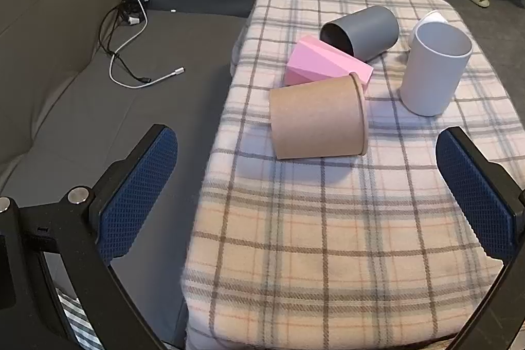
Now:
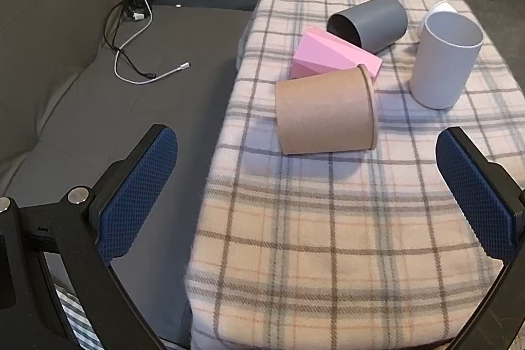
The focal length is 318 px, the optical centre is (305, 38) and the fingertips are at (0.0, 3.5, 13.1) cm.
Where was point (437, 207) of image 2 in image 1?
[426, 210]
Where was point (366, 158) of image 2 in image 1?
[356, 163]
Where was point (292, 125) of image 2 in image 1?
[286, 131]
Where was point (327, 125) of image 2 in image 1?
[320, 131]
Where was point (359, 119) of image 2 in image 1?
[350, 126]
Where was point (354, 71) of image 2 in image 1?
[345, 79]
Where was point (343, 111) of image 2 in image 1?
[335, 118]
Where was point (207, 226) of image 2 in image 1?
[203, 228]
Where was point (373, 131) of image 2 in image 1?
[364, 137]
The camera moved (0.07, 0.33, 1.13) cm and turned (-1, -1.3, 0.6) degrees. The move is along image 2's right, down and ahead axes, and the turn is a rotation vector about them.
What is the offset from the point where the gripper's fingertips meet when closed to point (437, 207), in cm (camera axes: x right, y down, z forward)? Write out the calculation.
Same point in image 1: (426, 210)
Lens distortion: too large to triangulate
Estimated depth ≈ 25.8 cm
Right of the camera ≈ 12.9 cm
Down from the camera ≈ 16.4 cm
Offset = (right, down, depth) − fingertips = (12.9, 16.4, 25.8) − (0.0, 3.5, 13.1) = (12.9, 12.9, 12.7) cm
Between the fingers? no
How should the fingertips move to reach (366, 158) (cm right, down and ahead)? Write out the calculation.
Same point in image 1: (356, 163)
Lens distortion: small
With the camera's turn undone = (356, 163) rotated by (1, 1.3, -0.6) degrees = (364, 157)
Disparity in x = 364 − 366 = -2 px, too small to triangulate
Estimated depth ≈ 31.1 cm
Right of the camera ≈ 6.4 cm
Down from the camera ≈ 12.5 cm
Offset = (right, down, depth) − fingertips = (6.4, 12.5, 31.1) − (0.0, 3.5, 13.1) = (6.4, 9.0, 18.0) cm
Between the fingers? no
